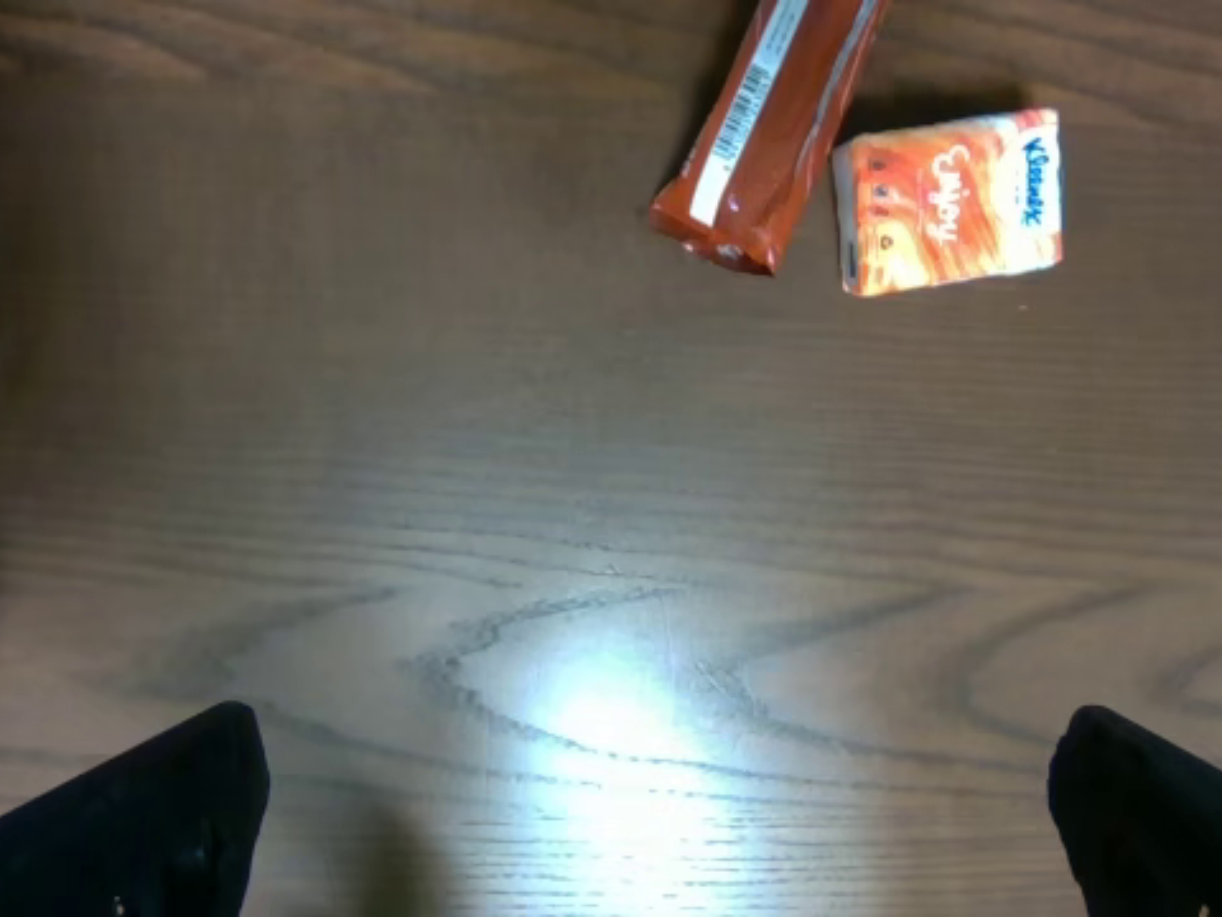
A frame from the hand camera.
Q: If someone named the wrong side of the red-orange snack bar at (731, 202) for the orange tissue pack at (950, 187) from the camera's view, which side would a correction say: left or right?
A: right
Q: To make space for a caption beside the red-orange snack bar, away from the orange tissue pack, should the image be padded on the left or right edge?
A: left
